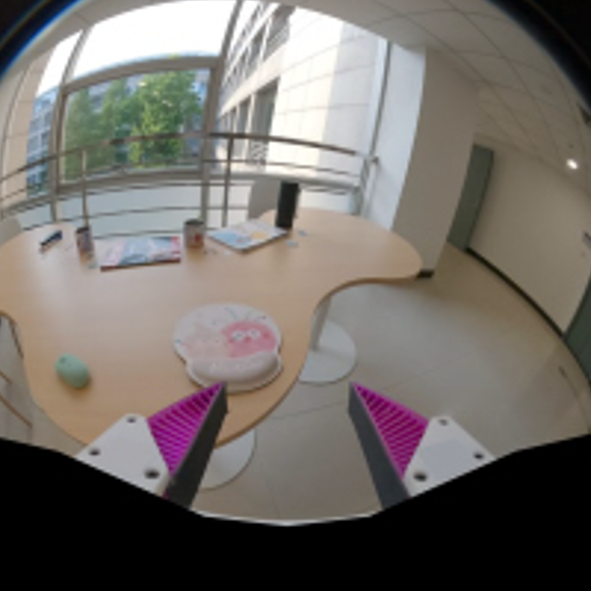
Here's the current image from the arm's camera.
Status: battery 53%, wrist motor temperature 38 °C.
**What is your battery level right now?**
53%

**If you stretched a string from the curved wooden table at pixel (134, 311) straight to the spot at pixel (229, 344), how long would it be?**
10.1 inches

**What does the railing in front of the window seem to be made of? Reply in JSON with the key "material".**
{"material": "metal"}

**In terms of distance from the camera, does the spot at pixel (229, 344) exceed the point at (367, 299)? (Y/N)**
N

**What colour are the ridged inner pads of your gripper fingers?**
The ridged inner pads are magenta.

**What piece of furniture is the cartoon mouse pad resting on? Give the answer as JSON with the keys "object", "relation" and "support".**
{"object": "cartoon mouse pad", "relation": "on", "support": "table"}

